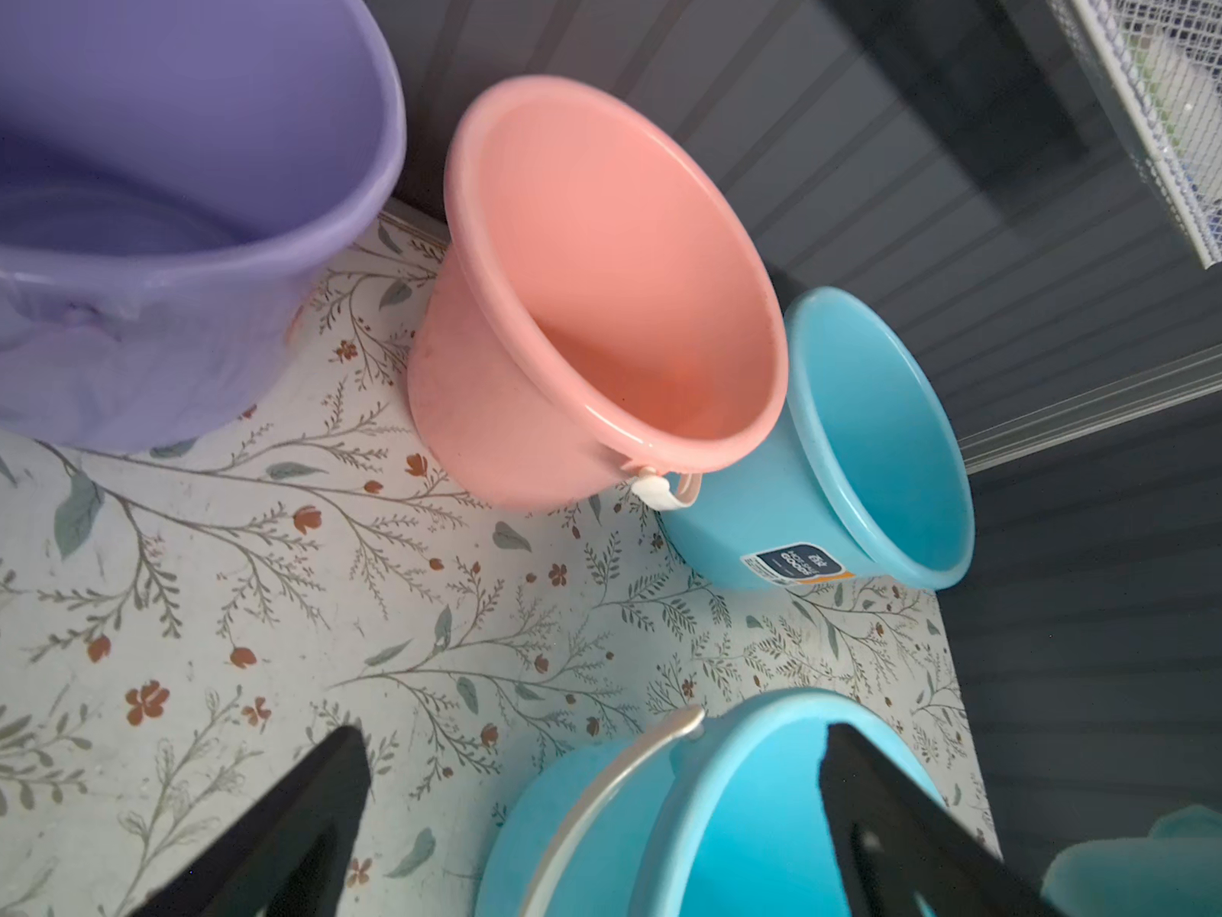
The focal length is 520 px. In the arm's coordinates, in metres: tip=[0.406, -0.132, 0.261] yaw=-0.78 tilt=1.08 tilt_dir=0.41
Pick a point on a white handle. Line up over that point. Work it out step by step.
White handle: pixel (680, 724)
Where the gripper would land: (332, 751)
Gap right in the image ≈ 0.096 m
Gap up in the image ≈ 0.009 m
Image right, in the arm's axes = (cos(yaw), sin(yaw)) = (cos(-0.78), sin(-0.78)) = (0.711, -0.703)
Image up, in the arm's axes = (-sin(yaw), cos(yaw)) = (0.703, 0.711)
Move = gap right × image right + gap up × image up = 0.096 × (0.711, -0.703) + 0.009 × (0.703, 0.711) = (0.075, -0.061) m
Goal = tip + move = (0.406, -0.132) + (0.075, -0.061) = (0.481, -0.193) m
Distance to move = √(0.075² + (-0.061)²) = 0.097 m
Lined up before moving (within 0.02 m)? 0.097 ≥ 0.02, so no
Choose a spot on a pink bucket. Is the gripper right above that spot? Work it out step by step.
Pink bucket: pixel (634, 322)
Where the gripper would land: (332, 751)
Gap right in the image ≈ 0.135 m
Gap up in the image ≈ 0.269 m
Image right, in the arm's axes = (cos(yaw), sin(yaw)) = (cos(-0.78), sin(-0.78)) = (0.711, -0.703)
Image up, in the arm's axes = (-sin(yaw), cos(yaw)) = (0.703, 0.711)
Move = gap right × image right + gap up × image up = 0.135 × (0.711, -0.703) + 0.269 × (0.703, 0.711) = (0.285, 0.096) m
Goal = tip + move = (0.406, -0.132) + (0.285, 0.096) = (0.691, -0.036) m
Distance to move = √(0.285² + 0.096²) = 0.301 m
Lined up (within 0.02 m)? 0.301 ≥ 0.02, so no
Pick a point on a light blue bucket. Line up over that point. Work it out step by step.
Light blue bucket: pixel (848, 498)
Where the gripper would land: (332, 751)
Gap right in the image ≈ 0.218 m
Gap up in the image ≈ 0.122 m
Image right, in the arm's axes = (cos(yaw), sin(yaw)) = (cos(-0.78), sin(-0.78)) = (0.711, -0.703)
Image up, in the arm's axes = (-sin(yaw), cos(yaw)) = (0.703, 0.711)
Move = gap right × image right + gap up × image up = 0.218 × (0.711, -0.703) + 0.122 × (0.703, 0.711) = (0.241, -0.067) m
Goal = tip + move = (0.406, -0.132) + (0.241, -0.067) = (0.647, -0.199) m
Distance to move = √(0.241² + (-0.067)²) = 0.250 m
Lined up before moving (within 0.02 m)? 0.250 ≥ 0.02, so no
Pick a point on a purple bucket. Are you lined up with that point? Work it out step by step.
Purple bucket: pixel (125, 166)
Where the gripper would land: (332, 751)
Gap right in the image ≈ -0.173 m
Gap up in the image ≈ 0.269 m
Image right, in the arm's axes = (cos(yaw), sin(yaw)) = (cos(-0.78), sin(-0.78)) = (0.711, -0.703)
Image up, in the arm's axes = (-sin(yaw), cos(yaw)) = (0.703, 0.711)
Move = gap right × image right + gap up × image up = -0.173 × (0.711, -0.703) + 0.269 × (0.703, 0.711) = (0.066, 0.313) m
Goal = tip + move = (0.406, -0.132) + (0.066, 0.313) = (0.472, 0.181) m
Distance to move = √(0.066² + 0.313²) = 0.320 m
Lined up (within 0.02 m)? 0.320 ≥ 0.02, so no
